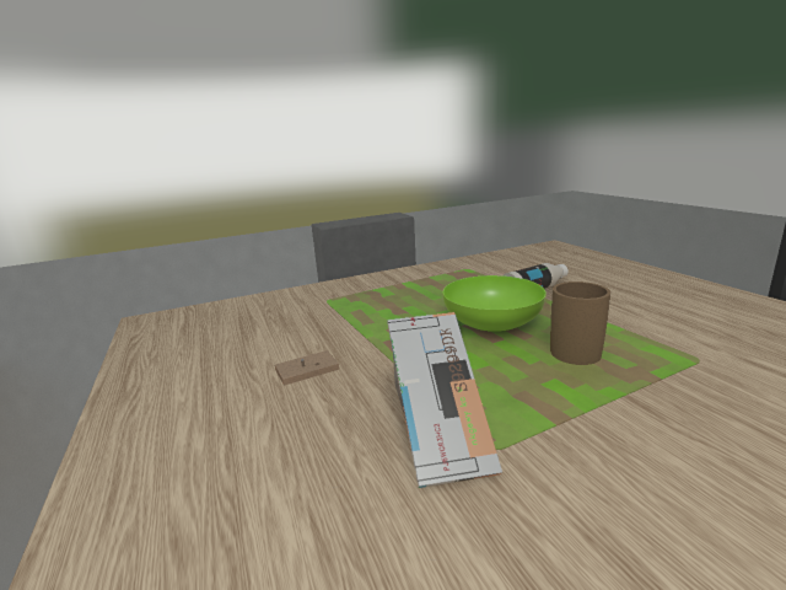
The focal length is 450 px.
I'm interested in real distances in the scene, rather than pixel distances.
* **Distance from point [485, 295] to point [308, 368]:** 38.2 centimeters
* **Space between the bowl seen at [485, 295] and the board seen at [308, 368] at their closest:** 21.4 centimeters
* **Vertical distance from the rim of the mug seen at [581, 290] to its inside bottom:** 10.1 centimeters
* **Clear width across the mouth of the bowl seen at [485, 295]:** 17.5 centimeters
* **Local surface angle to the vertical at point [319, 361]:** 89 deg
